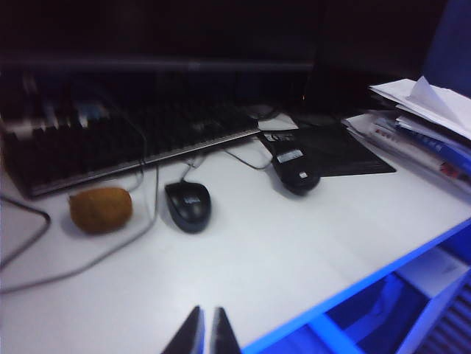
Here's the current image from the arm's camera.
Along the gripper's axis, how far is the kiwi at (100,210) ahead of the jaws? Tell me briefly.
26.1 centimetres along the approach axis.
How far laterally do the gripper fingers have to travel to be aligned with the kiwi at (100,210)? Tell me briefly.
16.0 centimetres left, more or less.
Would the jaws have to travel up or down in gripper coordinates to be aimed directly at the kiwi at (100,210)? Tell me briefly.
It's down.
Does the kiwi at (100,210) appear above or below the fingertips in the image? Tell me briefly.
In the image, the kiwi at (100,210) is above the fingertips.
